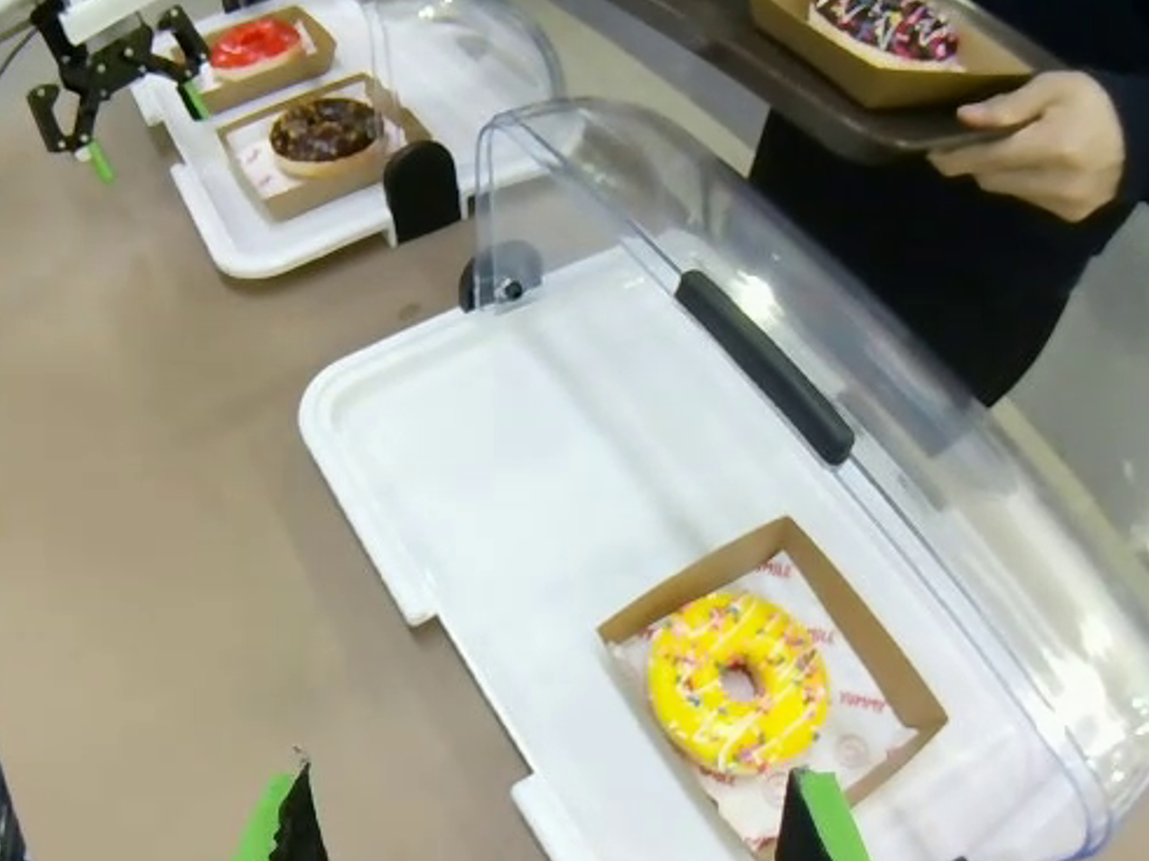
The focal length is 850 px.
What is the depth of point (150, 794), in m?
0.409
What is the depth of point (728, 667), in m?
0.410
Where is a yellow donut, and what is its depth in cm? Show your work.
Position in the image: (721, 632)
Edges: (703, 597), (770, 764)
Span in the image = √((770 − 703)² + (764 − 597)²) = 180 px
Real span ≈ 9.0 cm
Distance from the camera = focal length × real span ÷ span in the image = 850 × 9.0 ÷ 180 = 42.5 cm
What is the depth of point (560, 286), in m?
0.545
